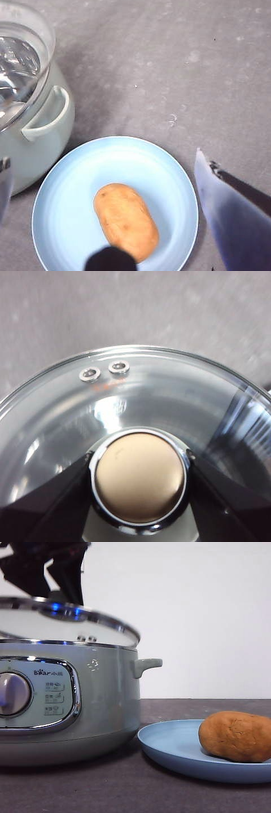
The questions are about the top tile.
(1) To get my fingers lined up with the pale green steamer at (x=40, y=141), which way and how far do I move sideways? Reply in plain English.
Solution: The lateral move that lines the hand up with the pale green steamer at (x=40, y=141) is 7.7 centimetres left.
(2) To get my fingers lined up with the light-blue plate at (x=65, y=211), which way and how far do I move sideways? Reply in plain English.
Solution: The lateral move that lines the hand up with the light-blue plate at (x=65, y=211) is 5.1 centimetres left.
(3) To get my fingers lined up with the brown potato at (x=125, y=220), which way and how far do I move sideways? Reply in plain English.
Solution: The lateral move that lines the hand up with the brown potato at (x=125, y=220) is 2.1 centimetres right.
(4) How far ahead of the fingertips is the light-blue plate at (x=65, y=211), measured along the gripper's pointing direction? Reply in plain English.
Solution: The forward offset of the light-blue plate at (x=65, y=211) from the gripper's fingertips along the gripper's axis is 21.0 centimetres.
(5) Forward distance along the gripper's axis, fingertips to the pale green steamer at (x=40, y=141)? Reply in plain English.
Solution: Measured along the approach axis, the fingertips are short of the pale green steamer at (x=40, y=141) by 21.9 centimetres.
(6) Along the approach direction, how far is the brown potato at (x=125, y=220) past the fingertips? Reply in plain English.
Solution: The approach-axis offset between the TCP and the brown potato at (x=125, y=220) is 14.7 centimetres.
